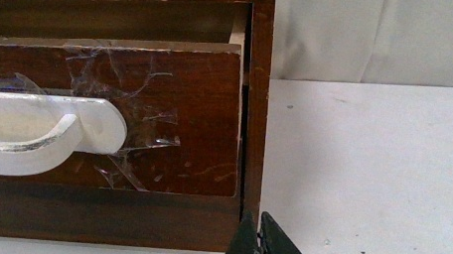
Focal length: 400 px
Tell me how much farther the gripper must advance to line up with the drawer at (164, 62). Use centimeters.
8.6 cm

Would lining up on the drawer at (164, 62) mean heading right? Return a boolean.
false

